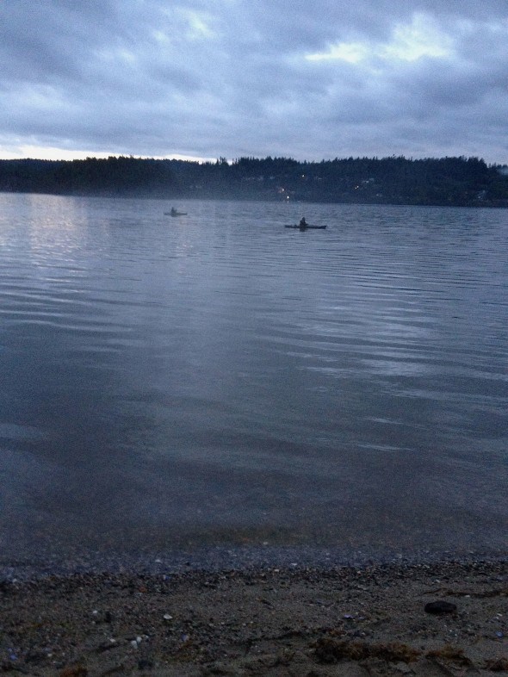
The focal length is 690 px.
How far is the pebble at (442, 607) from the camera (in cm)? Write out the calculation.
Endpoints: (424, 607), (456, 607)
Physical span: about 24.3 cm
Apparent span = 456 - 424 = 32 px
Depth = focal length * physical span / apparent span = 690 * 24.3 / 32 = 524.0 cm
